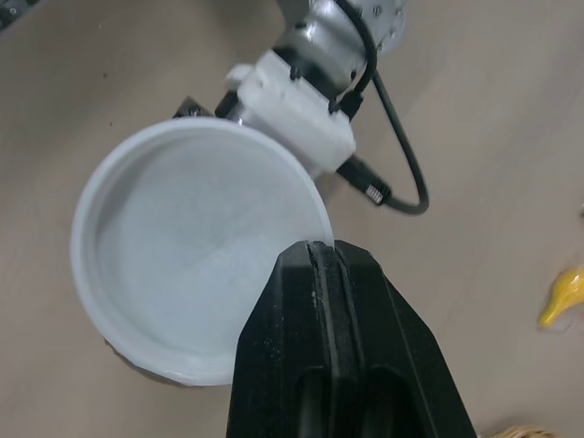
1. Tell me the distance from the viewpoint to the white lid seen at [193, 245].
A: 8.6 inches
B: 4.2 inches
B
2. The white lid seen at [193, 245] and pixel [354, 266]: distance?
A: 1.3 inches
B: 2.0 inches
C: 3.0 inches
B
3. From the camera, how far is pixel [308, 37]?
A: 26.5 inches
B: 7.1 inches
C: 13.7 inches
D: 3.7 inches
B
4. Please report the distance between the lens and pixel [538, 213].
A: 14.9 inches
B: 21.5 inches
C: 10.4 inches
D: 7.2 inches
A
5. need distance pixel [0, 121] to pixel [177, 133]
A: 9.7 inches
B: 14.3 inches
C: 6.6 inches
C
